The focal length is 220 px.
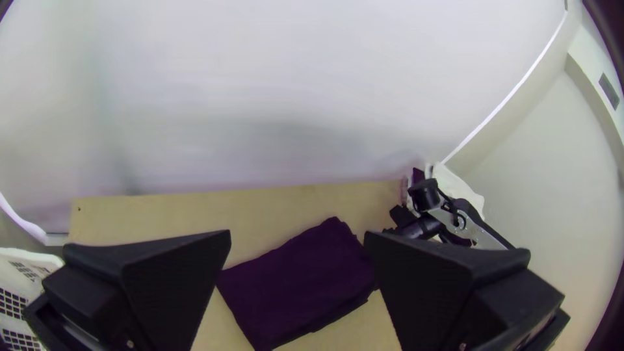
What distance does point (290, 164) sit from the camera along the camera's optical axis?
63.2 centimetres

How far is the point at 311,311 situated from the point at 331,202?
0.283m

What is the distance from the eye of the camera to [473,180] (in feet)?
5.025

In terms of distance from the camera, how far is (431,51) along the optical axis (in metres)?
0.400

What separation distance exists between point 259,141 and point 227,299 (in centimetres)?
34.8

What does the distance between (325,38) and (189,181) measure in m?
0.472

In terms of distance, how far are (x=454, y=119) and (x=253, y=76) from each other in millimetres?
775

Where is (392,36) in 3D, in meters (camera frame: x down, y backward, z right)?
(-0.287, -0.351, 0.191)

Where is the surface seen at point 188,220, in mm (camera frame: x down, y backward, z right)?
(82, -414, -220)

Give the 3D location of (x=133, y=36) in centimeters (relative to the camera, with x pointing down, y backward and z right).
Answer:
(-21.0, -21.0, -23.8)

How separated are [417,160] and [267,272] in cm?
82.2

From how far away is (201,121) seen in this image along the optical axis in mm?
408

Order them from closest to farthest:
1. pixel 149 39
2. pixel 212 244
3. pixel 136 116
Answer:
1. pixel 212 244
2. pixel 149 39
3. pixel 136 116

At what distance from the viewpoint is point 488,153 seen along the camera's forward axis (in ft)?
4.297

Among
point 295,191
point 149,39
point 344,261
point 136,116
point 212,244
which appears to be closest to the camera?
point 212,244

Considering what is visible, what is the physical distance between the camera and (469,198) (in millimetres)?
603

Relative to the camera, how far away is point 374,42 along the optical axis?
36.0 cm

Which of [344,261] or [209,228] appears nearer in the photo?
[209,228]

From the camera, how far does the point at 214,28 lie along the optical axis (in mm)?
261

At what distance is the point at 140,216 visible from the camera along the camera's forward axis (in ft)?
1.224

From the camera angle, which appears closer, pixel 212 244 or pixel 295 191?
pixel 212 244

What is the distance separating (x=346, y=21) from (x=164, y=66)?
31.2 centimetres

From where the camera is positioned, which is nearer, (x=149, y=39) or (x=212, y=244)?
(x=212, y=244)
